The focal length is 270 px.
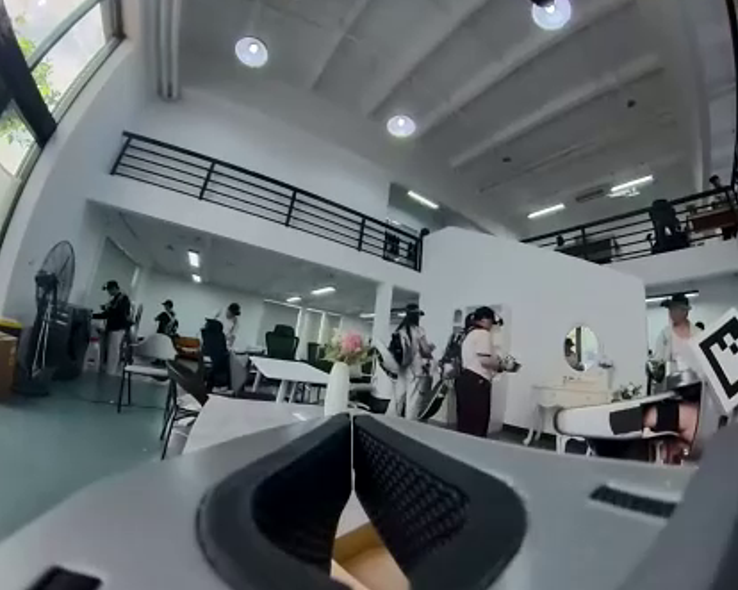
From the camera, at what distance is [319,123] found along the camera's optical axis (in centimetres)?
464.8

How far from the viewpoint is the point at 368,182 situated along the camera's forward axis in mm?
5222

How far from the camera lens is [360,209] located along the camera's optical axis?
509.7 centimetres

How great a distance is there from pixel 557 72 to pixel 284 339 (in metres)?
6.786

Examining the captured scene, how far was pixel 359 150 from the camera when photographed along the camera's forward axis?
5101mm

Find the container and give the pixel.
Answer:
(369, 564)

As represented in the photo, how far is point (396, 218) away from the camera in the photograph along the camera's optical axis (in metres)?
6.739

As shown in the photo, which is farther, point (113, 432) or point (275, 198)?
point (275, 198)

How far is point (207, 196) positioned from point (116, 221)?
1.968 meters

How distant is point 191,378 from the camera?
149.1cm

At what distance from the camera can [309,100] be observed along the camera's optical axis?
4522 mm

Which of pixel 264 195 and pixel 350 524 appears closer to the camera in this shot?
pixel 350 524

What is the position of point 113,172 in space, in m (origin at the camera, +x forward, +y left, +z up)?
(2.738, 3.734, 1.812)

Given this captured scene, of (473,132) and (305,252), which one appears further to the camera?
(473,132)

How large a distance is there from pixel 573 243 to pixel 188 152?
7520mm

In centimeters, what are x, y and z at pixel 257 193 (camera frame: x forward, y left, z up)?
(400.2, 180.8, 167.1)

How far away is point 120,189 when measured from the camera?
2.689 meters

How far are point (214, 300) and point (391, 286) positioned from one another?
4.435 m
